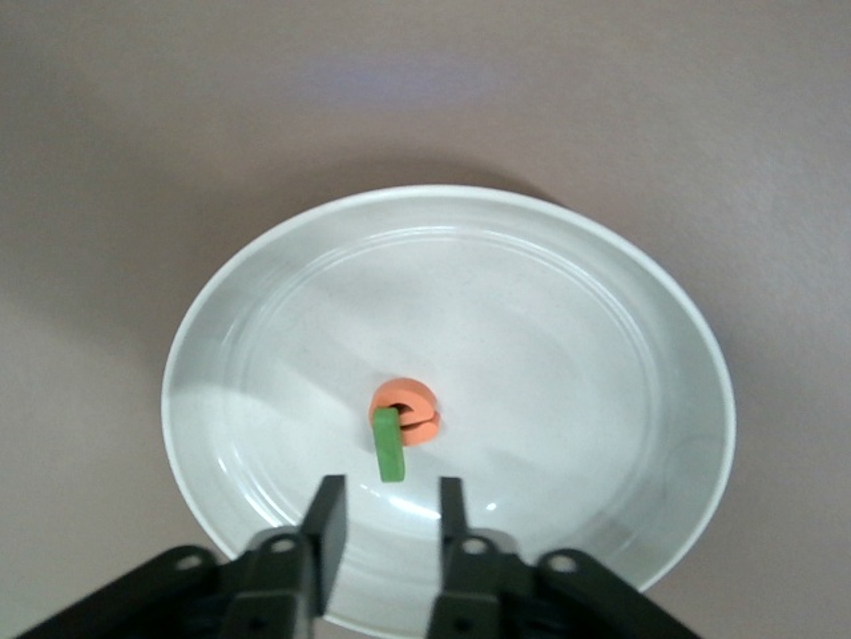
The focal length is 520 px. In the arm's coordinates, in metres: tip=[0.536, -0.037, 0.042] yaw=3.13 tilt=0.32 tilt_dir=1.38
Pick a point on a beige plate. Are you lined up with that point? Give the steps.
Beige plate: pixel (638, 348)
Where the gripper would land: (403, 447)
Error right in the picture ≈ 0.081 m
Error up in the picture ≈ 0.042 m
Picture right, in the arm's axes = (cos(yaw), sin(yaw)) = (cos(3.13), sin(3.13)) = (-1.000, 0.012)
Picture up, in the arm's axes = (-sin(yaw), cos(yaw)) = (-0.012, -1.000)
Move = error right · picture right + error up · picture up = 0.081 · (-1.000, 0.012) + 0.042 · (-0.012, -1.000) = (-0.082, -0.041) m
New position = tip + move = (0.536, -0.037) + (-0.082, -0.041) = (0.454, -0.078) m
Distance to move = √((-0.082)² + (-0.041)²) = 0.092 m
Lined up (within 0.02 m)? 0.092 ≥ 0.02, so no
